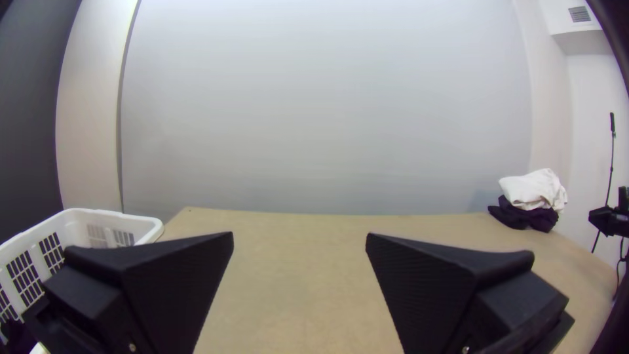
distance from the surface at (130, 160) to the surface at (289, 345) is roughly 0.804m
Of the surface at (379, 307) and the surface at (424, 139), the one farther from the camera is the surface at (424, 139).
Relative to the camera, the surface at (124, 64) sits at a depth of 0.564m.
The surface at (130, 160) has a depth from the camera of 0.656m.
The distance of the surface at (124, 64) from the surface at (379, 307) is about 0.996m.
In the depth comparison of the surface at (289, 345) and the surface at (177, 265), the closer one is the surface at (177, 265).
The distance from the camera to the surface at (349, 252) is 0.354m.
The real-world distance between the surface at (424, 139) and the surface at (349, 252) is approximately 0.528m.
